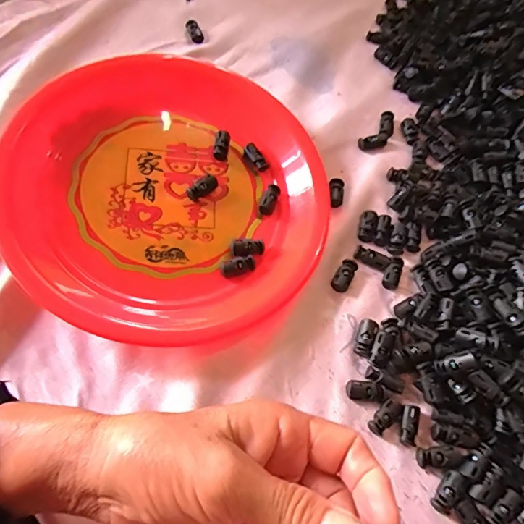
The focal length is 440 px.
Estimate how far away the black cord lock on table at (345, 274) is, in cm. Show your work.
Edges: (351, 259), (336, 292)
True span ≈ 2.9 cm
Span in the image = √((351 - 336)² + (292 - 259)²) = 36 px
Distance from the camera = focal length × true span / span in the image = 440 × 2.9 / 36 = 35.4 cm
